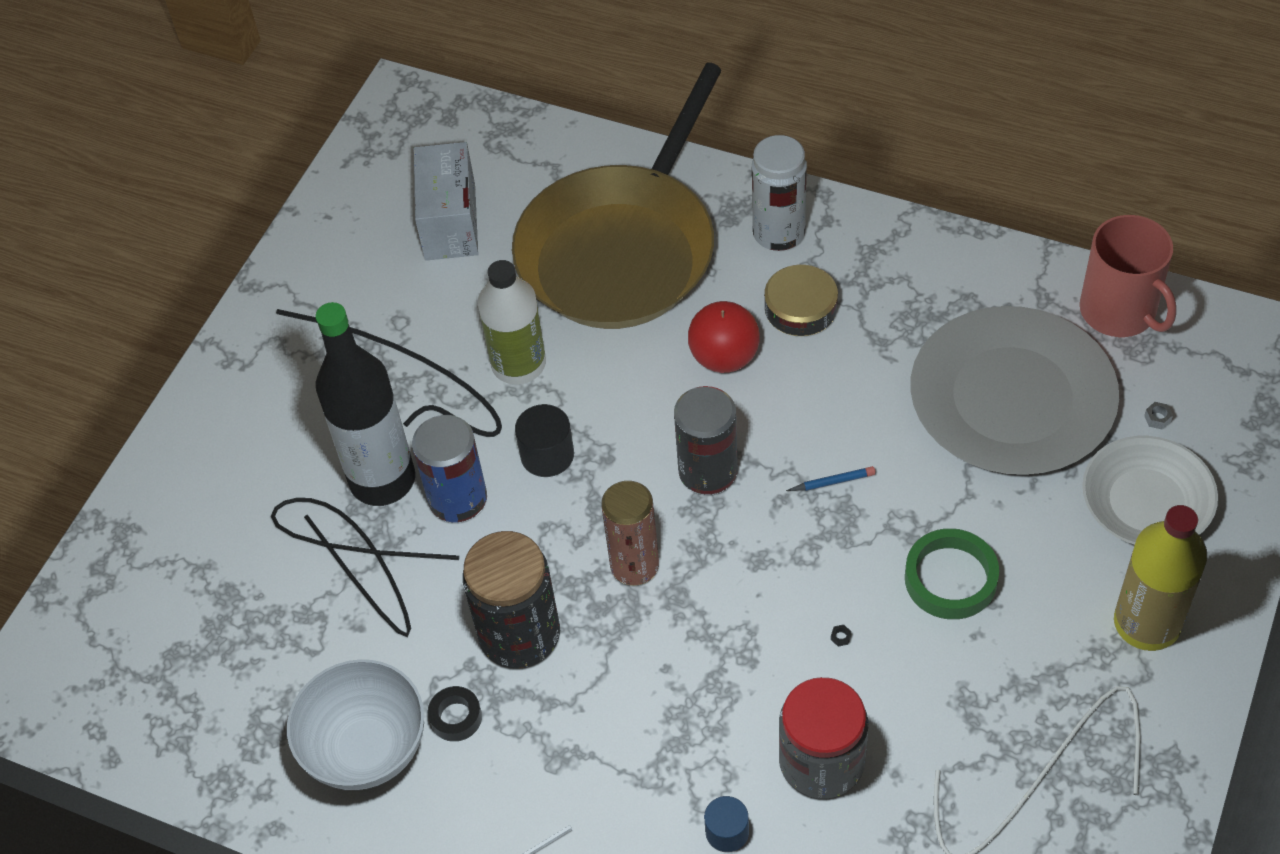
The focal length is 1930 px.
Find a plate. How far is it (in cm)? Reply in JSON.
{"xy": [1146, 485], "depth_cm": 209.2}
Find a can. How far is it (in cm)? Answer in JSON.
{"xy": [630, 532], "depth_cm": 196.8}
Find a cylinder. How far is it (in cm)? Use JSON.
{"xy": [726, 824], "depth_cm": 186.5}
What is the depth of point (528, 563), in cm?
191.7
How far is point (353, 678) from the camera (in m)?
1.98
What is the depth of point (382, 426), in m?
2.03
